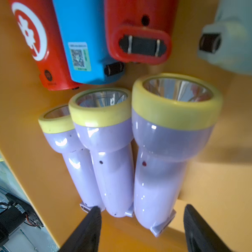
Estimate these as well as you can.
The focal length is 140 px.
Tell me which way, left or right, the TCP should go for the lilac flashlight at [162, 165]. To reach the lilac flashlight at [162, 165], the hand has to go right.
